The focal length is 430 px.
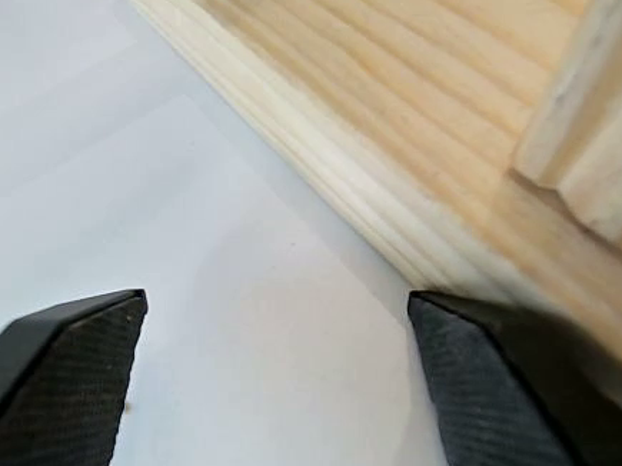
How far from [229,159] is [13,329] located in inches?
3.44

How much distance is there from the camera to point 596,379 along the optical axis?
0.071 metres

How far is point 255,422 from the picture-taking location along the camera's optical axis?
0.091 metres

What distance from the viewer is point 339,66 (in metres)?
0.114

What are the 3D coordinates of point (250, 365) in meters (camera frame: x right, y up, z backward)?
(-0.014, -0.031, -0.098)

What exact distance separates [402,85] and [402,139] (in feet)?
0.060

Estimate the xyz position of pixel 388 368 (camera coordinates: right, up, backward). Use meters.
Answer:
(0.017, -0.030, -0.096)

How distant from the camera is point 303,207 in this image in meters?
0.125

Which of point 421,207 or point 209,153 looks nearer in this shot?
point 421,207

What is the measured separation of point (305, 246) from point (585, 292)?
0.064m

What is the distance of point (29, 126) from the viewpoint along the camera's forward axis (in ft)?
0.520

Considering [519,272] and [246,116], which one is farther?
[246,116]

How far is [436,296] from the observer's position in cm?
8.7

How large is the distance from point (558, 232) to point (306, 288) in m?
0.055

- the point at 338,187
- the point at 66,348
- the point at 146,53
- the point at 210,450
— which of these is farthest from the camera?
the point at 146,53

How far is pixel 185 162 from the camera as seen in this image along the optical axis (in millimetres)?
141

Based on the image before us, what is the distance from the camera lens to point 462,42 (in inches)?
4.54

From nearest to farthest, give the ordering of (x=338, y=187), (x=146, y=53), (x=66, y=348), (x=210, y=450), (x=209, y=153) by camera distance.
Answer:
(x=66, y=348)
(x=210, y=450)
(x=338, y=187)
(x=209, y=153)
(x=146, y=53)

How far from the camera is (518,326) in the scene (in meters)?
0.070

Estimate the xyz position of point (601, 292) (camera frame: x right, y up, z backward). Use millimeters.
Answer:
(45, -9, -71)

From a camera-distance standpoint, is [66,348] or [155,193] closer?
[66,348]

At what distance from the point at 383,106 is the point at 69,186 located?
4.10 inches

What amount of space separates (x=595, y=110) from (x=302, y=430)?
0.252 feet
